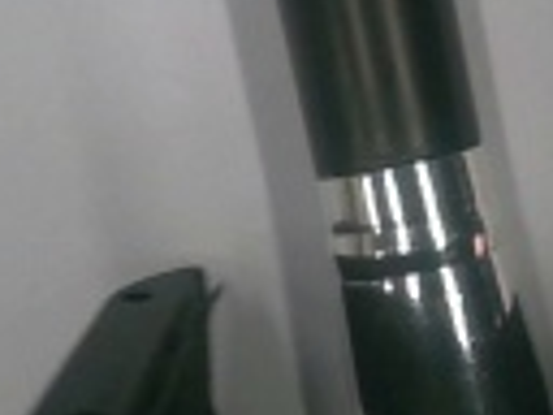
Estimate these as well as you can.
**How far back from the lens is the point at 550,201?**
Roughly 0.106 metres from the viewpoint.

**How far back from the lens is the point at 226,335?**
Roughly 0.111 metres from the viewpoint.

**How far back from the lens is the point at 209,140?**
Roughly 0.107 metres from the viewpoint.

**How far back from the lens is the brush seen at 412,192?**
Roughly 0.089 metres from the viewpoint.

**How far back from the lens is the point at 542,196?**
Roughly 0.106 metres from the viewpoint.

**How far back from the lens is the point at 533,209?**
Roughly 0.106 metres from the viewpoint.

